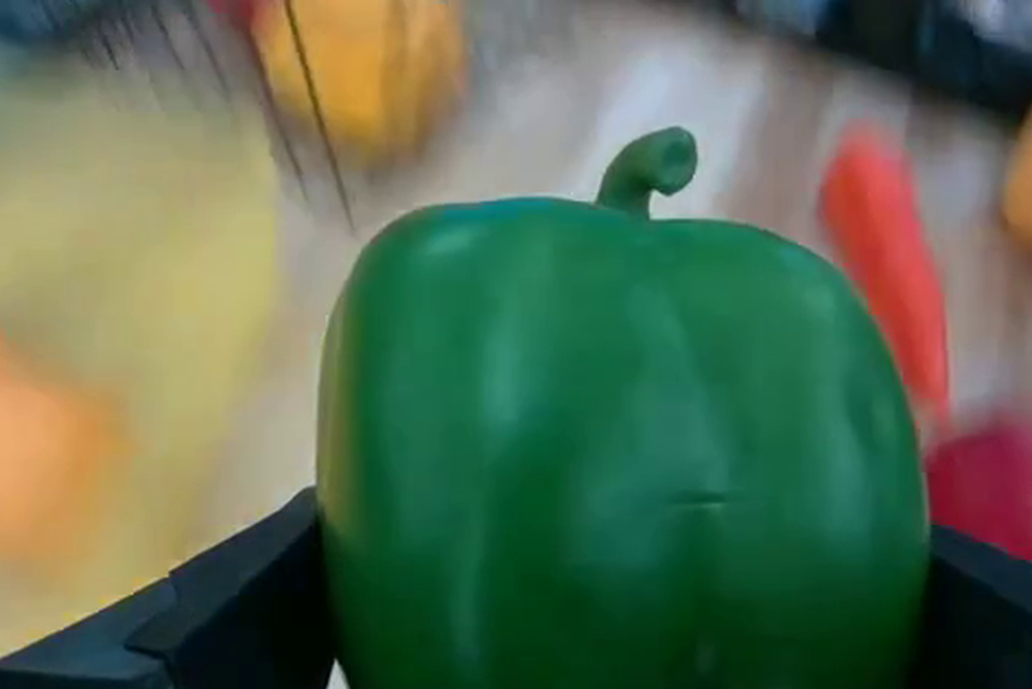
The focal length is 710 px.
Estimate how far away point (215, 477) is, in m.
0.255
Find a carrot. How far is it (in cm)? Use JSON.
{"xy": [871, 217], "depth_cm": 32.7}
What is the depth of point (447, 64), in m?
0.334
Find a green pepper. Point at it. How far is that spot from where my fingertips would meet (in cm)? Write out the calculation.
Where the fingertips would meet: pixel (590, 525), depth ~ 11.0 cm
Green pepper: pixel (622, 491), depth ~ 6.9 cm
Forward = object depth - fingertip depth = 6.9 - 11.0 = -4.1 cm
Right of the fingertips ~ -0.1 cm
Down from the fingertips ~ -1.0 cm
Total distance = sqrt(forward**2 + right**2 + down**2) = sqrt((-4.1)**2 + (-0.1)**2 + (-1.0)**2) = 4.2 cm
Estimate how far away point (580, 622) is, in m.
0.069
